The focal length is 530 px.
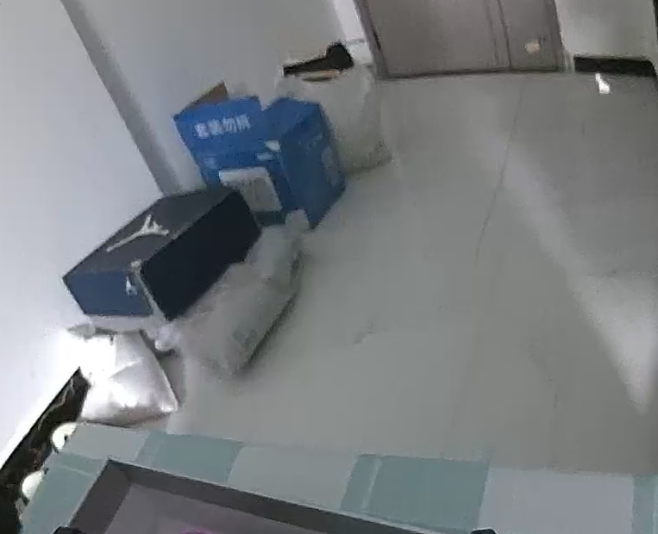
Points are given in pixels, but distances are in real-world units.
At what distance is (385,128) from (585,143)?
2.283ft

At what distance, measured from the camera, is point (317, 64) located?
140.6cm

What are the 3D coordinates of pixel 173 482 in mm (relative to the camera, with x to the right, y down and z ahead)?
(-71, 98, 222)

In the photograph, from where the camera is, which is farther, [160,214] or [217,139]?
[217,139]

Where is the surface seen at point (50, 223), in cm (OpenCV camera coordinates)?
(-57.3, -11.5, 100.7)

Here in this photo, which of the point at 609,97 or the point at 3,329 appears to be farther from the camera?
the point at 609,97

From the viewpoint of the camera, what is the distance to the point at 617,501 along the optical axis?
8.07 inches

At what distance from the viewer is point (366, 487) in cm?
25.2

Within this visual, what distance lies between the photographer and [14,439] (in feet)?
2.96

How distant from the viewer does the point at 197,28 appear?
4.648 ft

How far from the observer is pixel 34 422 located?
0.94m

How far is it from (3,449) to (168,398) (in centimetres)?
37.0

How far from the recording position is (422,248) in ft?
3.88

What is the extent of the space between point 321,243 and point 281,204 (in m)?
0.15

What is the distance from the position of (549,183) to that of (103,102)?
1.09 metres

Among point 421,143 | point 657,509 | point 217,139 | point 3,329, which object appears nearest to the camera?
point 657,509

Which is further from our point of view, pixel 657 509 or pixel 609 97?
pixel 609 97

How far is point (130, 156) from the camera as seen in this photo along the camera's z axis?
1.20 meters

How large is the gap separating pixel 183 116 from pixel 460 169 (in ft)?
2.45

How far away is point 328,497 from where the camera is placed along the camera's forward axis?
252mm

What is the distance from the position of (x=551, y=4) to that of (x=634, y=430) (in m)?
1.84

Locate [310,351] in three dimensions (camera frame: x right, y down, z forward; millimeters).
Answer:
(-36, 160, 996)

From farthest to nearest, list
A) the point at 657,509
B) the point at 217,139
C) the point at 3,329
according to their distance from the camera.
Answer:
the point at 217,139 → the point at 3,329 → the point at 657,509
